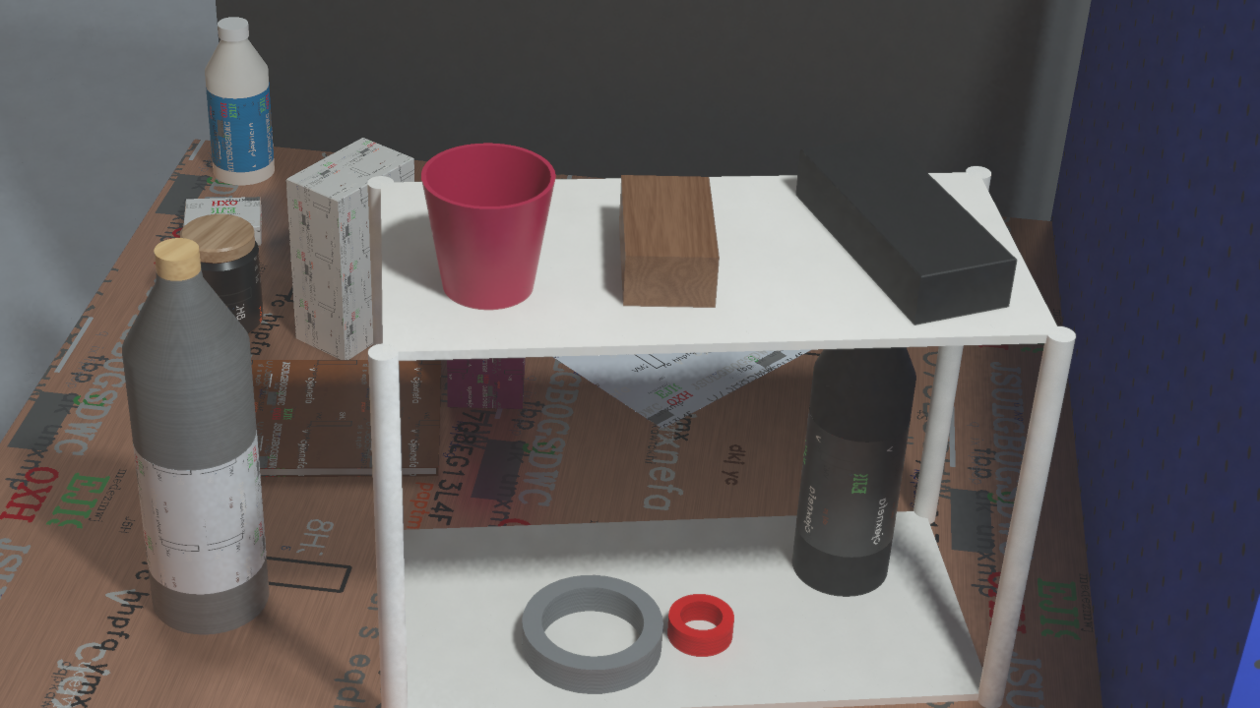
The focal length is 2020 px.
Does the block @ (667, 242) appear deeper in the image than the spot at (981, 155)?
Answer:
no
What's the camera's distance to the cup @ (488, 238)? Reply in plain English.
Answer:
Maybe 4.1 ft.
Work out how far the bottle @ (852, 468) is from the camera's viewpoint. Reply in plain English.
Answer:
Approximately 4.9 ft.
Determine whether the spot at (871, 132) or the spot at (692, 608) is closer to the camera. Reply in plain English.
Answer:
That's the spot at (692, 608).
